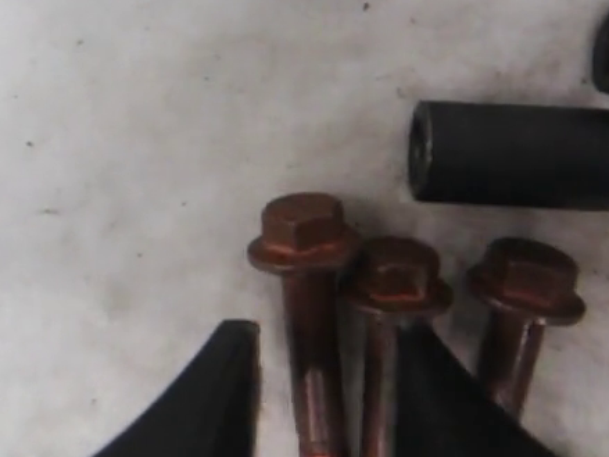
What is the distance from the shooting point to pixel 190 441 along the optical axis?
7.9 centimetres

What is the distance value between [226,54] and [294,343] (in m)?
0.05

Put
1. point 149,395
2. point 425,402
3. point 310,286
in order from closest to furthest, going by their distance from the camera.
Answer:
1. point 425,402
2. point 310,286
3. point 149,395

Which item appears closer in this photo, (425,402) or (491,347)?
(425,402)

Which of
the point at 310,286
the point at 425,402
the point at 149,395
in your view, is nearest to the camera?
the point at 425,402

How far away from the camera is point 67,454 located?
0.468 ft

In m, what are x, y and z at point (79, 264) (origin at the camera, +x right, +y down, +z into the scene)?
(-0.042, 0.007, 0.131)

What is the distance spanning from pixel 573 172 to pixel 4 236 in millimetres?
102

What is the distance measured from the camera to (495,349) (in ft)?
0.41

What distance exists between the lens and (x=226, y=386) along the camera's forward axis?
0.09 metres

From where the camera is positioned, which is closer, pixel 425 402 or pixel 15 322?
pixel 425 402

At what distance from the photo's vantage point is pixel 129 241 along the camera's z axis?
0.426 feet

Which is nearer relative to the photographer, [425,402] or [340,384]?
[425,402]

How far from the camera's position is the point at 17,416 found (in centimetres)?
14.0

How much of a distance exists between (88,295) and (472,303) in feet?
0.24

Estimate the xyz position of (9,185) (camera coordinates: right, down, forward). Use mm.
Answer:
(-54, -8, 127)

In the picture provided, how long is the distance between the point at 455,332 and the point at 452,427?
0.05 metres

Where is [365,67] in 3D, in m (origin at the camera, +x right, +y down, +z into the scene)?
(0.011, -0.029, 0.120)

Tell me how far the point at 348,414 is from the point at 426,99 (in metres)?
0.06

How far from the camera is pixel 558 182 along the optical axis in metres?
0.11

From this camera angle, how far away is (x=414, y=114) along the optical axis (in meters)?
0.12

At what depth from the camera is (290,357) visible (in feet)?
0.42

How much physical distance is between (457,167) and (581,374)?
0.179 feet
